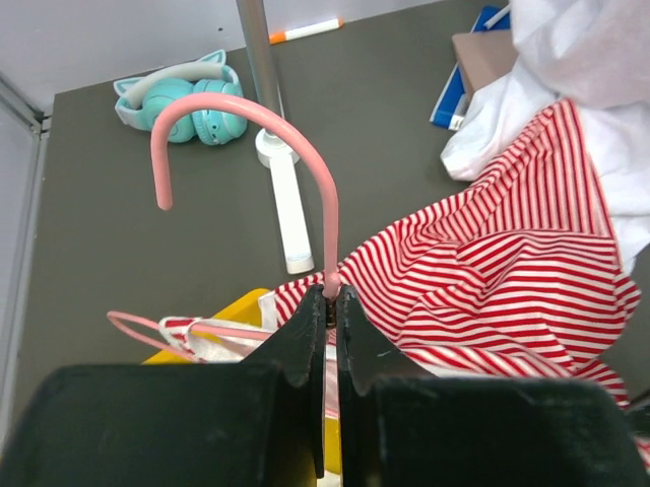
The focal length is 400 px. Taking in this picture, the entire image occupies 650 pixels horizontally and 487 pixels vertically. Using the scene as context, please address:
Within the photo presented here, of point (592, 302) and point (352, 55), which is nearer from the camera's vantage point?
point (592, 302)

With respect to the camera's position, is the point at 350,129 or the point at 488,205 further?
the point at 350,129

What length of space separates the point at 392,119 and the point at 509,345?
0.33m

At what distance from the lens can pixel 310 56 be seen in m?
0.61

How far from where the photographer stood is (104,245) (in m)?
0.50

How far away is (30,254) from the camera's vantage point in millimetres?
512

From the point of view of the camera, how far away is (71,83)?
628 millimetres

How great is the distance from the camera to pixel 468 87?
52.1 cm

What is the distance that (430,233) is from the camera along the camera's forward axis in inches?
16.18

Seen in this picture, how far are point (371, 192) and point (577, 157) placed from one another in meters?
0.23

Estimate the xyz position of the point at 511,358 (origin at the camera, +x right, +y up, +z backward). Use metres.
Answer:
(0.153, -0.097, -0.333)

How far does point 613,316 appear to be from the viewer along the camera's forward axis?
0.34m

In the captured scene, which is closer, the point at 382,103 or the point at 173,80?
the point at 173,80

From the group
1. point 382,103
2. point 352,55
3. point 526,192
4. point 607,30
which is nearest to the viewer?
point 607,30

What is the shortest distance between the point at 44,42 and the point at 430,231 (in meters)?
0.61

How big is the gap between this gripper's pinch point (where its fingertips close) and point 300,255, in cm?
29.1

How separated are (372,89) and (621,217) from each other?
1.142 ft

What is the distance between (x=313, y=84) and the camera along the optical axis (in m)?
0.58

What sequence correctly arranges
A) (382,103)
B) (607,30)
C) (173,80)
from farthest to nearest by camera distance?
(382,103) > (173,80) > (607,30)

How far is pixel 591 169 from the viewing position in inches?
16.24

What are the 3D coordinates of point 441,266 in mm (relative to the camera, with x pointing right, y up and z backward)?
(109, -22, -390)

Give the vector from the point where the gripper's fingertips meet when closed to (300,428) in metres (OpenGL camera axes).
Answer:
(-0.005, -0.006, 0.096)

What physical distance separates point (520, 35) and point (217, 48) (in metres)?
0.45

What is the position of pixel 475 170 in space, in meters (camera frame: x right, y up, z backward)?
(0.165, 0.083, -0.449)

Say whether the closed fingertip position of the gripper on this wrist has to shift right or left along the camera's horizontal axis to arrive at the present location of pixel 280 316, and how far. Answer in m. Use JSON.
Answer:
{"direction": "left", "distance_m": 0.048}

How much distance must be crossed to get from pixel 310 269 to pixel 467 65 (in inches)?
13.91

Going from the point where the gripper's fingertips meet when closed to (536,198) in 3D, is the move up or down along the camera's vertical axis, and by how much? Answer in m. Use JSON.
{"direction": "up", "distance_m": 0.069}
